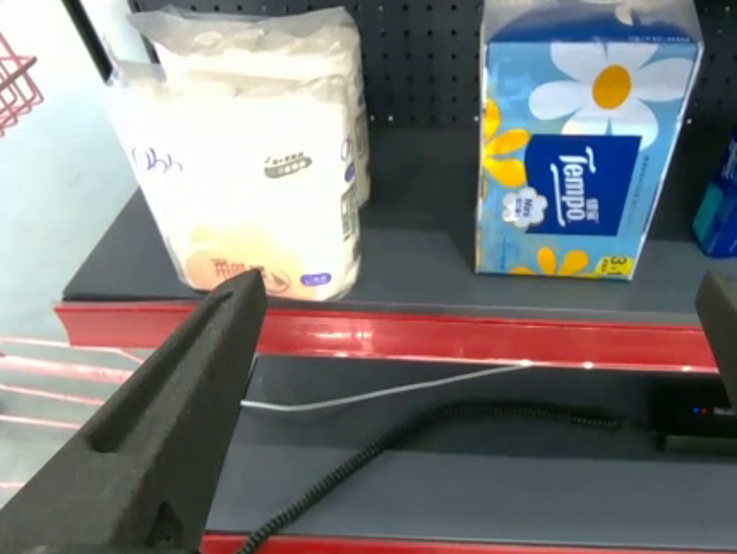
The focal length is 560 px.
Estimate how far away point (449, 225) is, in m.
0.532
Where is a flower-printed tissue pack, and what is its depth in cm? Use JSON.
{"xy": [592, 60], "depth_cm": 35.0}
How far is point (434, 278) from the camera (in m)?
0.485
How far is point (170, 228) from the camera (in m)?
0.439
